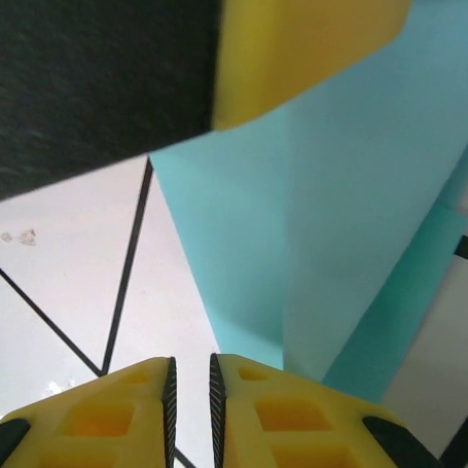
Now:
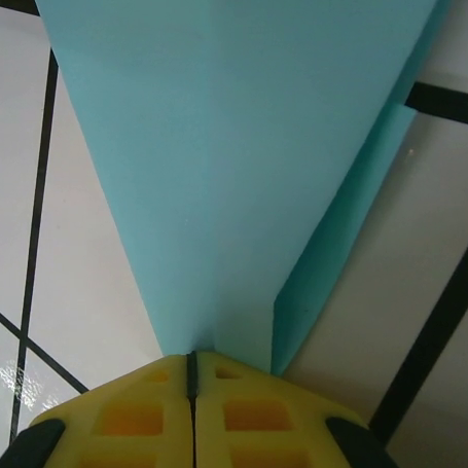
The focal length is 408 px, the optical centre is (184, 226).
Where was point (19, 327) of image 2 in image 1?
[100, 368]
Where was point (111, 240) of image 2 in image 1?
[191, 311]
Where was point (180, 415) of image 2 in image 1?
on the gripper
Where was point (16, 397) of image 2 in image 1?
hidden
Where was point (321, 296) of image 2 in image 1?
[372, 388]
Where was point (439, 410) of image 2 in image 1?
out of view
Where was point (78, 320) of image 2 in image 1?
hidden
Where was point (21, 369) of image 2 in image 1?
hidden
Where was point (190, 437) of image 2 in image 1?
on the gripper
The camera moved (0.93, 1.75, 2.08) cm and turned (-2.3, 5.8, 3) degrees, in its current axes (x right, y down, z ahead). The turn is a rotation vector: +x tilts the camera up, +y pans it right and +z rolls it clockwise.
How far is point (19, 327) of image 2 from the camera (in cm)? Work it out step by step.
Same point in image 1: (100, 368)
Lens distortion: small
Without the rotation = (100, 368) rotated by (2.3, -5.8, -3) degrees = (65, 359)
Shift in x = 65 - 19 = 46 px
Pixels from centre = 65 - 184 = -119 px
Depth = (focal length · move right - pixels from centre · move ahead) / shift = (408 · 0.93 - (-119) · 2.08) / 46 = (379.44 - (-247.52)) / 46 = 626.96 / 46 = 13.6 cm
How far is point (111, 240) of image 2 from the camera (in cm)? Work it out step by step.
Same point in image 1: (191, 311)
Lens distortion: small
Without the rotation = (191, 311) rotated by (2.3, -5.8, -3) degrees = (154, 295)
Shift in y = 295 - 240 = 55 px
Pixels from centre = 295 - 226 = 69 px
Depth = (focal length · move down - pixels from centre · move ahead) / shift = (408 · 1.75 - 69 · 2.08) / 55 = (714 - 143.52) / 55 = 570.48 / 55 = 10.4 cm
